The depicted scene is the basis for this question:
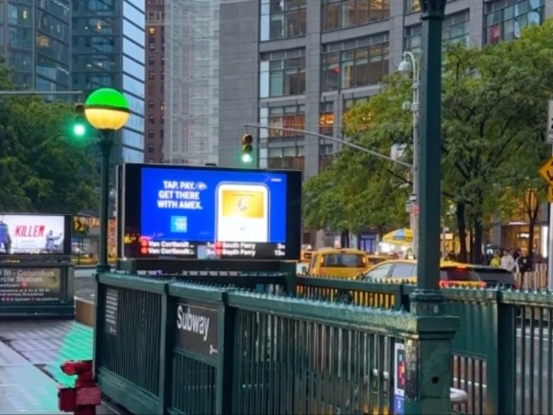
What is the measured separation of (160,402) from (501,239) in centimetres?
5702

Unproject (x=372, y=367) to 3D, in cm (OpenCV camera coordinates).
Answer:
(51, 86, 516)

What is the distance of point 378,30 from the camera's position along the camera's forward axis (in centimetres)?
6934

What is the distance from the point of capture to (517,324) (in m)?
6.85

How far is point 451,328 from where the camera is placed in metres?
4.62

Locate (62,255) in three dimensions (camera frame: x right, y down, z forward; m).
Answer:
(-4.77, 1.06, 21.62)

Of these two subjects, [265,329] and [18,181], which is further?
[18,181]

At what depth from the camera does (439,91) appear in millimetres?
4724

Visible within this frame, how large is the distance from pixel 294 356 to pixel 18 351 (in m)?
9.75

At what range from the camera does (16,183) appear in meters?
48.2

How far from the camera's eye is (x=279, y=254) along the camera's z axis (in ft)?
37.9

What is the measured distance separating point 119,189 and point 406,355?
6.85 metres

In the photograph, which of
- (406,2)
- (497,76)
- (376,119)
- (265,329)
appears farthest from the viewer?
(406,2)

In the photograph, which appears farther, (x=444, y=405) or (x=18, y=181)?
(x=18, y=181)

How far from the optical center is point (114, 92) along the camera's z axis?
34.2 ft

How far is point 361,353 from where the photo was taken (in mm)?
5291

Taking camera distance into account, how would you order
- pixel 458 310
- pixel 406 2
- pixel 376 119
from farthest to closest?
pixel 406 2, pixel 376 119, pixel 458 310

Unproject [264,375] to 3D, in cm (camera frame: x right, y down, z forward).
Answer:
(-8, 111, 636)

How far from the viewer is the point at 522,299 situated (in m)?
6.56

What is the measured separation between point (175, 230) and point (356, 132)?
29444 millimetres

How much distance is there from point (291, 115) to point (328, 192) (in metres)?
17.4

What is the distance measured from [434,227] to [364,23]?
67988 mm

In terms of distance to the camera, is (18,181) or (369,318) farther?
(18,181)
